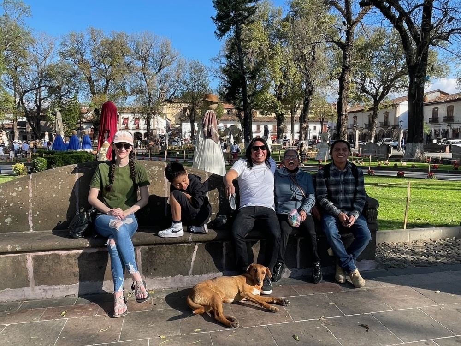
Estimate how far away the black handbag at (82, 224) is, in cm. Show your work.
Opposite edges: (83, 208), (83, 237)
True size ≈ 30.0 cm
Size in the image = 237 - 208 = 29 px
Focal length ≈ 320 px
Distance = focal length × true size / size in the image = 320 × 30.0 / 29 = 331.0 cm
